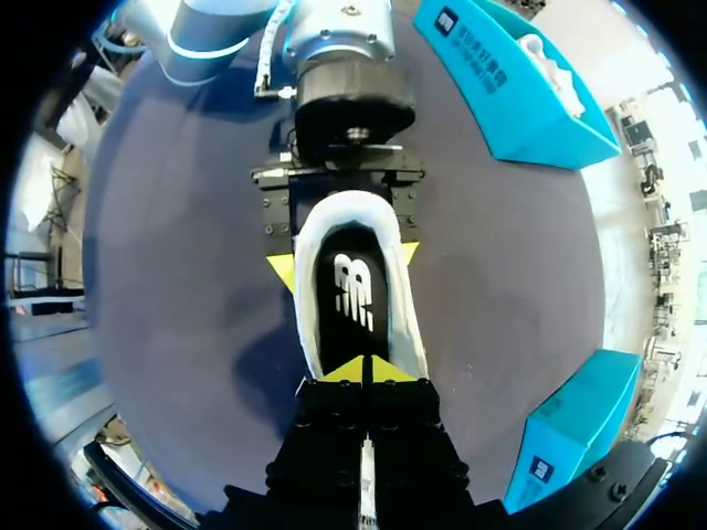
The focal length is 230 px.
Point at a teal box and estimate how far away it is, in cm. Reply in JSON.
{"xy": [521, 116], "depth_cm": 18.6}
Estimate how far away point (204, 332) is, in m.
0.19
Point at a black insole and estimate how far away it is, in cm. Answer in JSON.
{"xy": [349, 267], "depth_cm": 17.8}
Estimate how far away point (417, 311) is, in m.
0.23
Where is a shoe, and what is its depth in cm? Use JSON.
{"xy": [355, 309], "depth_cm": 17.8}
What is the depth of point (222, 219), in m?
0.20
